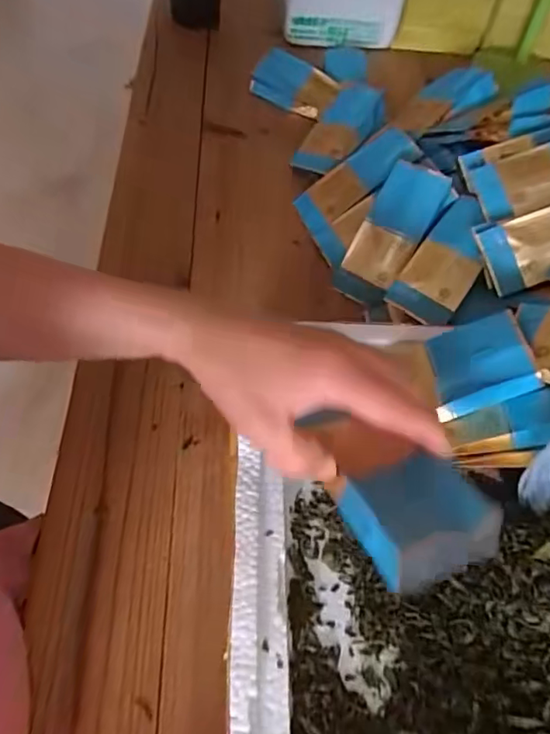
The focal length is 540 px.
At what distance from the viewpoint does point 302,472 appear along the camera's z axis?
0.283 m

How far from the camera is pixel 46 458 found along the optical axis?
77.0cm

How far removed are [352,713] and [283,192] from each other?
0.413 meters

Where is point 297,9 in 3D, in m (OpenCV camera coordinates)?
(0.030, -0.470, 0.694)

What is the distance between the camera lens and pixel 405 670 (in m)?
0.311

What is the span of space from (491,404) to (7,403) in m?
0.641

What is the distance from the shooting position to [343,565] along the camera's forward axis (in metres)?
0.341

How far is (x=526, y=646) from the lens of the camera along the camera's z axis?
299mm

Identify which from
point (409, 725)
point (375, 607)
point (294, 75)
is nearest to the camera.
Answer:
point (409, 725)

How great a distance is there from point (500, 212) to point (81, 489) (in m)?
0.391

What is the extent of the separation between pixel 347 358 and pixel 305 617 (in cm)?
16.2

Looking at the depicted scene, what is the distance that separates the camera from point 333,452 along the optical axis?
29.0cm

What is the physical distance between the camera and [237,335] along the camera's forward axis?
0.268m

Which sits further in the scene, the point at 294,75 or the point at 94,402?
the point at 294,75

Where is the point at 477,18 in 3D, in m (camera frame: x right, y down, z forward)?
(0.297, -0.512, 0.768)

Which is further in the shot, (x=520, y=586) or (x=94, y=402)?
(x=94, y=402)

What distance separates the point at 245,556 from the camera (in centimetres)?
31.4

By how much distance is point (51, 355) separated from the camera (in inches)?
13.28

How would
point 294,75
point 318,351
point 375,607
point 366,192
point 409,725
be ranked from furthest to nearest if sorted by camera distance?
point 294,75
point 366,192
point 375,607
point 409,725
point 318,351

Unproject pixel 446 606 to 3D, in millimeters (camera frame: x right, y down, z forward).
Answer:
(101, 140, 323)

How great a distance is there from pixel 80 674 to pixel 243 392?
0.205 metres

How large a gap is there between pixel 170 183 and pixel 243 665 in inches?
17.07

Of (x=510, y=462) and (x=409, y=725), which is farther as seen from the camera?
(x=510, y=462)
